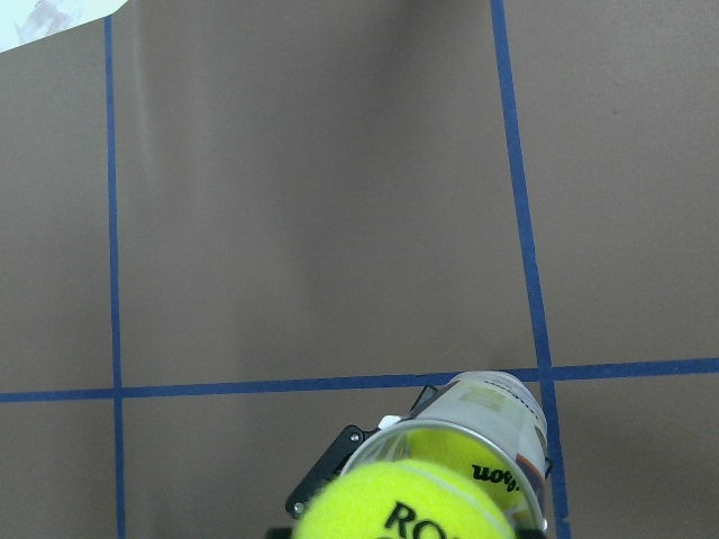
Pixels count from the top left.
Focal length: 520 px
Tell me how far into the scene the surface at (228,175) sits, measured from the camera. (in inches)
19in
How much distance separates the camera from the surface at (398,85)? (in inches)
17in
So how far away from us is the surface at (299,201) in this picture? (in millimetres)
462mm
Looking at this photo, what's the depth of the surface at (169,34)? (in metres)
0.52m
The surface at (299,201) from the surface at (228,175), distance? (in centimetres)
8cm
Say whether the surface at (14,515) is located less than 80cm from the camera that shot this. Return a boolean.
true
